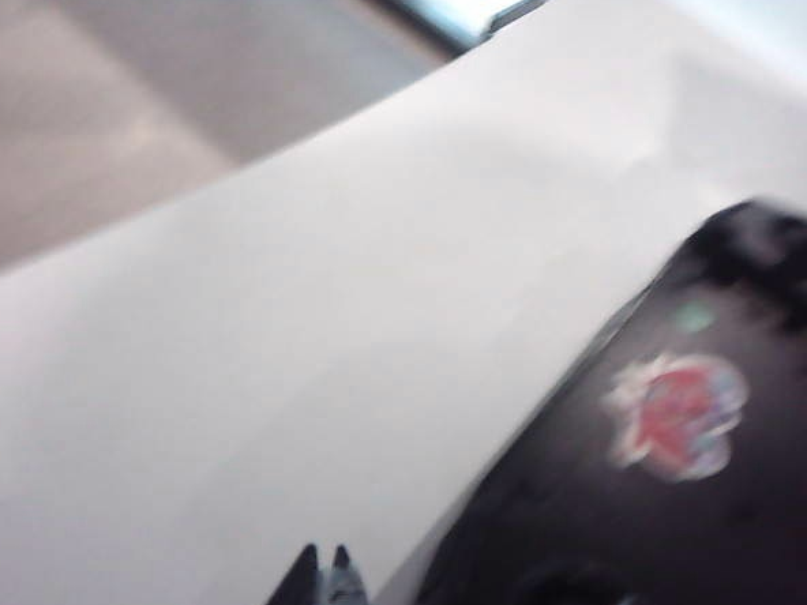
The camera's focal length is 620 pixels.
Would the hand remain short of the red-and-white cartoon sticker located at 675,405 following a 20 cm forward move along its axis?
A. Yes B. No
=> B. No
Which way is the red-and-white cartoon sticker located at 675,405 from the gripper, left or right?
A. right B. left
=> A. right
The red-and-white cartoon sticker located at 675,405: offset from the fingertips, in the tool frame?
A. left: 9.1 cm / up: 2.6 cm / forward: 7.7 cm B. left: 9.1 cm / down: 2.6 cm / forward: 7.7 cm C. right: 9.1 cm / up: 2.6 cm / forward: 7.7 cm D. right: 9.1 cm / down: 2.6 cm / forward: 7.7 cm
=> D. right: 9.1 cm / down: 2.6 cm / forward: 7.7 cm
